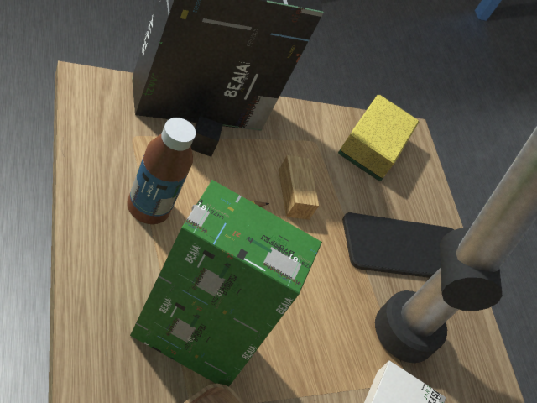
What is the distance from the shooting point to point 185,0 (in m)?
0.773

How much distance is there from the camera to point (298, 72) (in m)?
2.273

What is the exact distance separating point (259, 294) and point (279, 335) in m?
0.183

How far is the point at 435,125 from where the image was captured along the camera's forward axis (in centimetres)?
235.6

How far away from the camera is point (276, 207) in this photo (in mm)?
888

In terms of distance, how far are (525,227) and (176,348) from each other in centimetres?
32.8

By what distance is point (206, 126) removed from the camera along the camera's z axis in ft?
2.906

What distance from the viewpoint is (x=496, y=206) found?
663mm

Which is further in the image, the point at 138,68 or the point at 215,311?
the point at 138,68

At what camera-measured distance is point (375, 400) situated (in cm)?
74.8

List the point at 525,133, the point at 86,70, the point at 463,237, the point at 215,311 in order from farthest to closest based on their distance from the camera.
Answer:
the point at 525,133 > the point at 86,70 > the point at 463,237 > the point at 215,311

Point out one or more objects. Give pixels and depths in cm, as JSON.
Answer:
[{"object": "phone", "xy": [393, 244], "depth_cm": 90.8}, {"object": "block", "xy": [298, 187], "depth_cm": 88.0}]

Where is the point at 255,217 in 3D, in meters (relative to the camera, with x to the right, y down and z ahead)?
(-0.010, 0.013, 0.627)

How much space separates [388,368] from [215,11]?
0.400 m

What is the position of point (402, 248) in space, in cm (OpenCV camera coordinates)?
(15.7, 5.5, 90.9)

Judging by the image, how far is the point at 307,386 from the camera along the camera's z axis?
76.2 cm

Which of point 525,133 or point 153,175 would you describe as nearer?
point 153,175

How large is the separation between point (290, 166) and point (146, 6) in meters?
1.456
